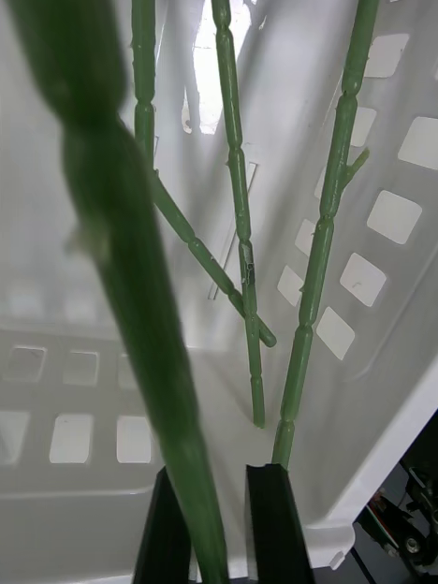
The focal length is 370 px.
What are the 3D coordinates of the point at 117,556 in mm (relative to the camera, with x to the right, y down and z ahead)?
(-33, 87, 119)

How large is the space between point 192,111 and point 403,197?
8.9cm

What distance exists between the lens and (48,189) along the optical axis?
15.4 centimetres

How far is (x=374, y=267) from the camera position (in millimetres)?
133

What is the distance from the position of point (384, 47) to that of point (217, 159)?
0.248 feet

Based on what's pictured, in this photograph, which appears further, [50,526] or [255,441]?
[255,441]

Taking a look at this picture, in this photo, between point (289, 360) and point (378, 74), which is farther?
point (289, 360)

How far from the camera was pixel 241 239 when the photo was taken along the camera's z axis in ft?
0.61

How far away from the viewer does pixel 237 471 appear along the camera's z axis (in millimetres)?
153

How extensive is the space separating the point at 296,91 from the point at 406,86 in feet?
0.15

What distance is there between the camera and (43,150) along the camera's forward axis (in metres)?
0.15

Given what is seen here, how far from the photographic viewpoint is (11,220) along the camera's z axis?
15.7 cm

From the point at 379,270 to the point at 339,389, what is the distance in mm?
49

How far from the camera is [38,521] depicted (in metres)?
0.12

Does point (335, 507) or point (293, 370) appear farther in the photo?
point (293, 370)

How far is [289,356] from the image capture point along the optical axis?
6.73 inches

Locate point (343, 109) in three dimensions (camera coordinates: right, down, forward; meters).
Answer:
(0.052, -0.076, 0.153)
